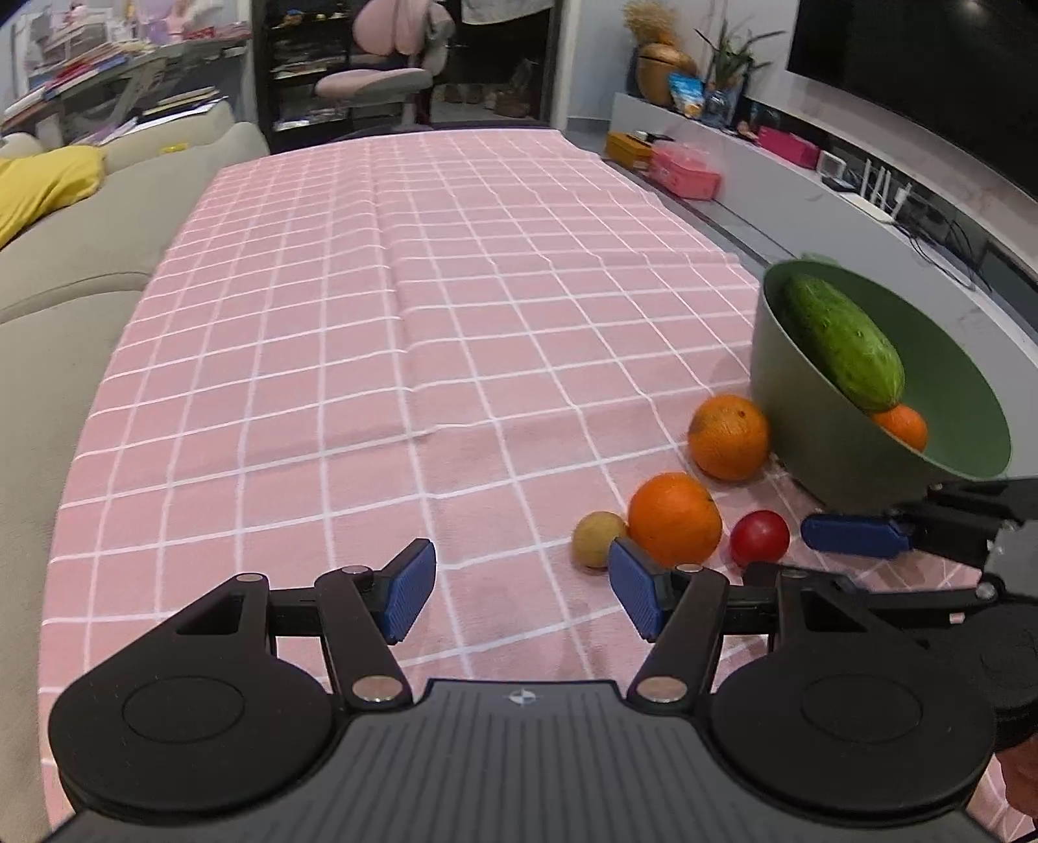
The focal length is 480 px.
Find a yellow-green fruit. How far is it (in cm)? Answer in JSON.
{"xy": [596, 531], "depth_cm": 20.1}
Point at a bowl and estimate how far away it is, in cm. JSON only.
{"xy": [827, 443], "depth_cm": 19.9}
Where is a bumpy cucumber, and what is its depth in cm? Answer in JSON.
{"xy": [834, 332], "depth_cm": 18.6}
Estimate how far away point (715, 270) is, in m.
0.422
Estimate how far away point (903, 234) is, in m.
1.085
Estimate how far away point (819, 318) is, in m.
0.202
